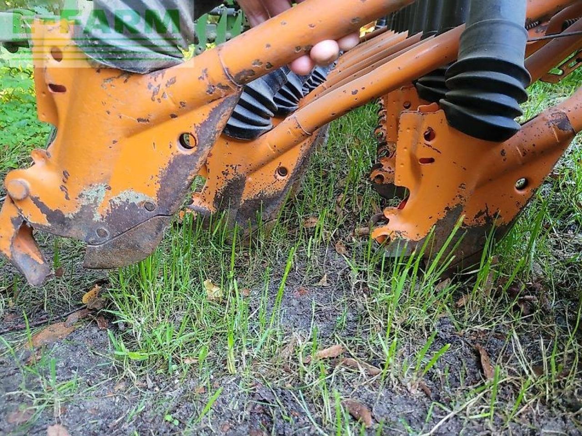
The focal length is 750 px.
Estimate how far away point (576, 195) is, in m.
1.301
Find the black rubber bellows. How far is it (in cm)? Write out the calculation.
Pixel: (256, 107)
Endpoints: (236, 138), (280, 68)
Size in pixels = sqrt((280 - 236)^2 + (138 - 68)^2) = 83 px
Real size: about 12.5 cm
Depth = focal length * real size / size in pixels = 750 * 12.5 / 83 = 113.0 cm
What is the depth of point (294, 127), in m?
1.143
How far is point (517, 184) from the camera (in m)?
1.041
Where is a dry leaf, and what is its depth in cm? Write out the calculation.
Pixel: (51, 334)
Endpoints: (30, 342), (74, 325)
Size in pixels = sqrt((74 - 30)^2 + (342 - 325)^2) = 47 px
Real size: about 6.2 cm
Depth = focal length * real size / size in pixels = 750 * 6.2 / 47 = 98.9 cm
